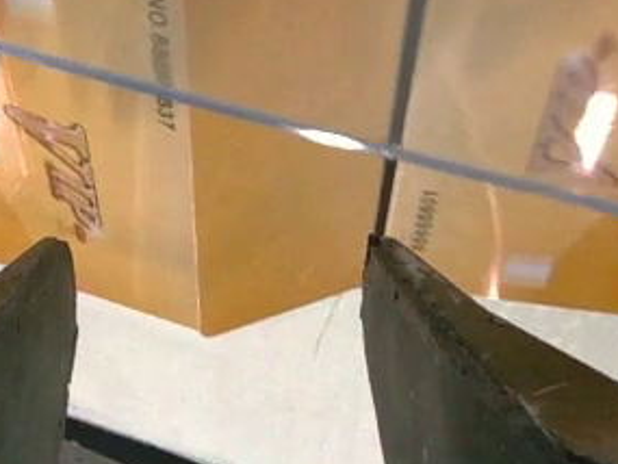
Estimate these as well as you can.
what depth is pixel (96, 33) at
(Unit: metres) Roughly is fine. Tell me briefly. -> About 0.13 meters.
depth of pixel (105, 339)
(Unit: metres) Roughly is fine. Tell me briefly. -> That's 0.29 meters.
Camera-to-pixel (31, 330) range? (Unit: metres) Roughly is fine. Tell me briefly. -> About 0.11 meters.
